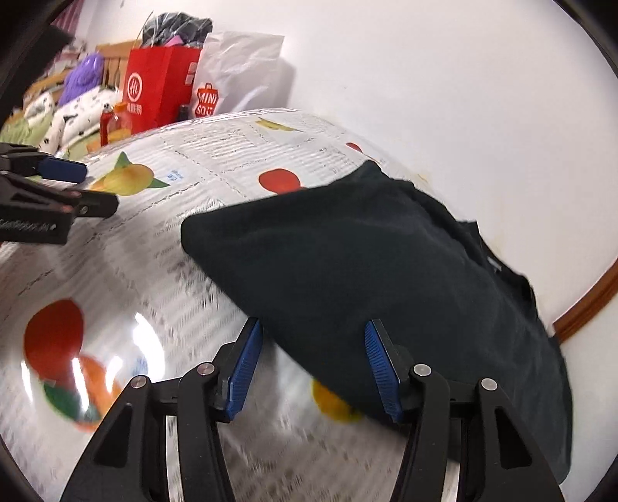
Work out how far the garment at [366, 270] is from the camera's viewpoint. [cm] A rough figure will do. roughly 17 cm
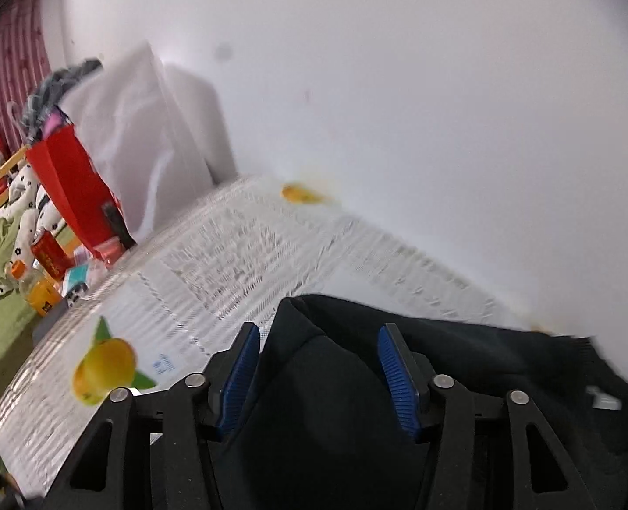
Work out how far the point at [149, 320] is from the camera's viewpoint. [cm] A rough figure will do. roughly 17 cm
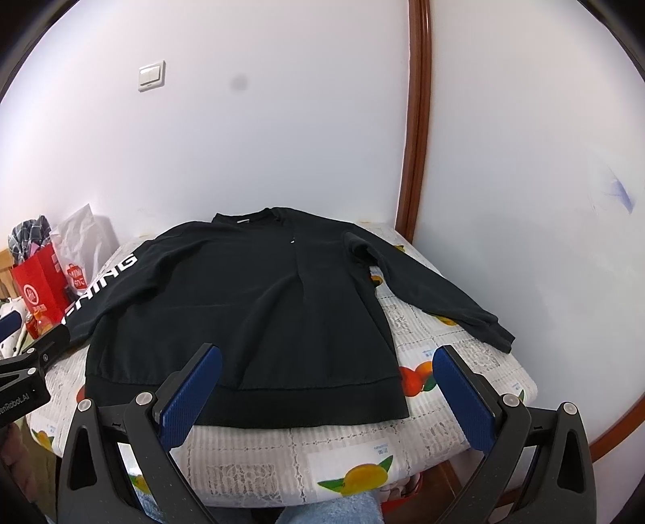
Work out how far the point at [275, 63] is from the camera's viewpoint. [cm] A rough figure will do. roughly 51 cm
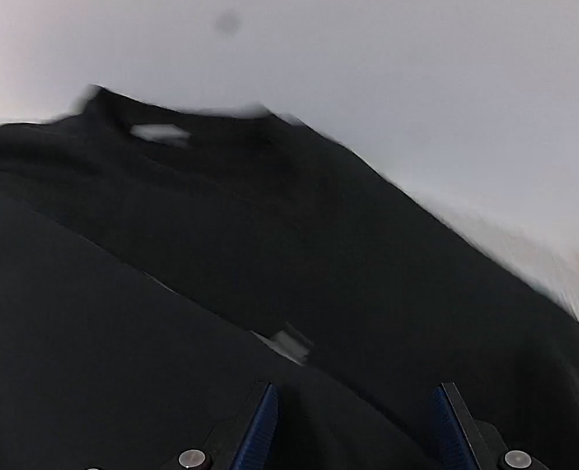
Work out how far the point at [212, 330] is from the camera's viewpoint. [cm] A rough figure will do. roughly 15 cm
